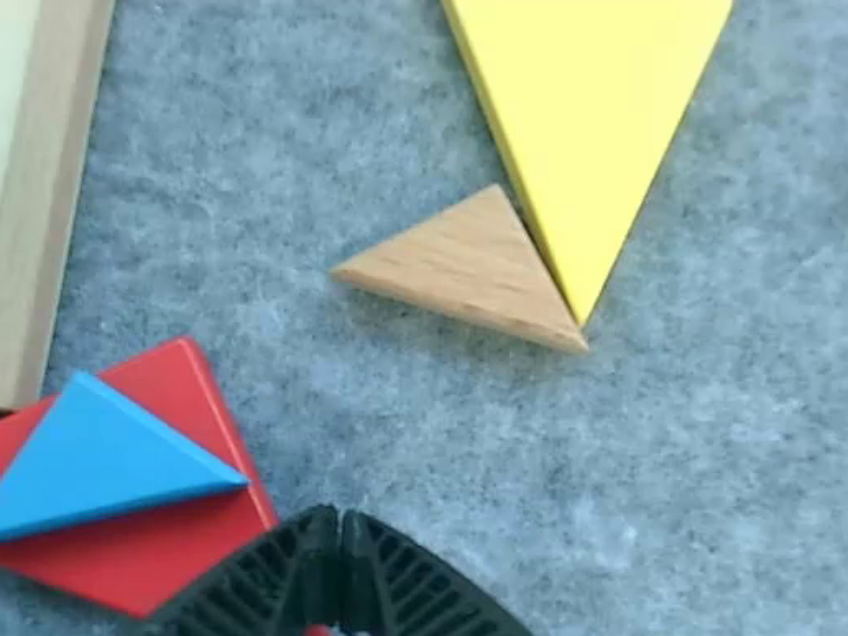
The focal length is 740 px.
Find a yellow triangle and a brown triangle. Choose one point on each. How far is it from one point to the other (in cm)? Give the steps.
Yellow triangle: pixel (585, 76), depth ≈ 13.8 cm
Brown triangle: pixel (469, 265), depth ≈ 12.9 cm
Offset in the image plane ≈ 4.3 cm
Depth offset = 13.8 − 12.9 = 0.9 cm
Distance = √(offset in the image plane² + depth offset²) = √(4.3² + 0.9²) = 4.4 cm
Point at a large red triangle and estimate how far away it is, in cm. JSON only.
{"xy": [129, 561], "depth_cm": 12.3}
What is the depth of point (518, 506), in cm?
13.2
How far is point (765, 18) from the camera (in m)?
0.145
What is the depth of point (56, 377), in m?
0.139
